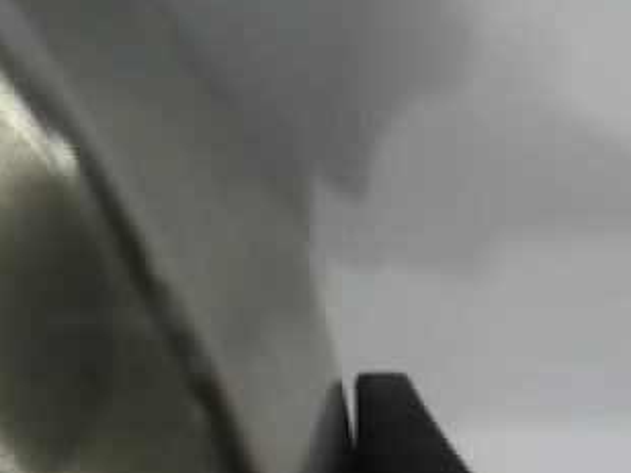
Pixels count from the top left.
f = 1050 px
### From the camera, how far is pixel (482, 291)?
17.9 cm

### Give me the depth of pixel (482, 439).
18.7 cm

### In this picture, how far from the camera is pixel (320, 82)?
18.0 cm

### Camera distance of pixel (511, 457)?
18.5 cm

### At what distance from the camera does pixel (601, 97) appear?
16.3 cm

### Depth estimate for pixel (515, 463), please.
18.6 cm

### Please give distance of pixel (511, 457) from pixel (320, 82).
7.3 cm

